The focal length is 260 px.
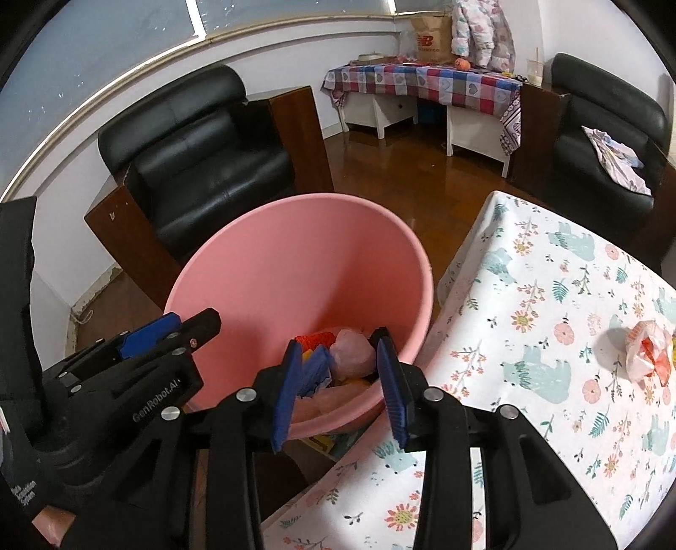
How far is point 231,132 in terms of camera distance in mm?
1033

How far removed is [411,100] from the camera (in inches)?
60.32

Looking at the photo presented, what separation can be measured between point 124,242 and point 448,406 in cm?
92.4

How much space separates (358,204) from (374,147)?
4.964 ft

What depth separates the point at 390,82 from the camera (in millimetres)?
1165

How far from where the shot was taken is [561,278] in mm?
181

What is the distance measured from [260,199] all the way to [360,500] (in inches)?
36.71

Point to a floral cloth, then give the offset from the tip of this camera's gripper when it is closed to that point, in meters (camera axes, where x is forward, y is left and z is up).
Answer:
(549,305), offset (0.041, -0.182, 0.014)

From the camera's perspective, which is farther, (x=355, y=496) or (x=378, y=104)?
(x=378, y=104)

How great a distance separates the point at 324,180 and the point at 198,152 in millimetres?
624

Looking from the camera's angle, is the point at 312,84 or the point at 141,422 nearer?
the point at 141,422

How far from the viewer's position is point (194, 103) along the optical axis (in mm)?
897

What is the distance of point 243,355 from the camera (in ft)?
0.974

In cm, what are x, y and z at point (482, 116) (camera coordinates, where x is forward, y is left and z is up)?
(96.5, -71.1, 80.5)

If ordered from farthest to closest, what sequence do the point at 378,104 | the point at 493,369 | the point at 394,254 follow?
the point at 378,104
the point at 394,254
the point at 493,369

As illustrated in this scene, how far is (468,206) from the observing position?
1015 millimetres

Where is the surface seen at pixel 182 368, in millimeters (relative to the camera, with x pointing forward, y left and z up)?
(86, 63, -36)

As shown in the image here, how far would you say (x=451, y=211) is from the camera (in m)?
1.009
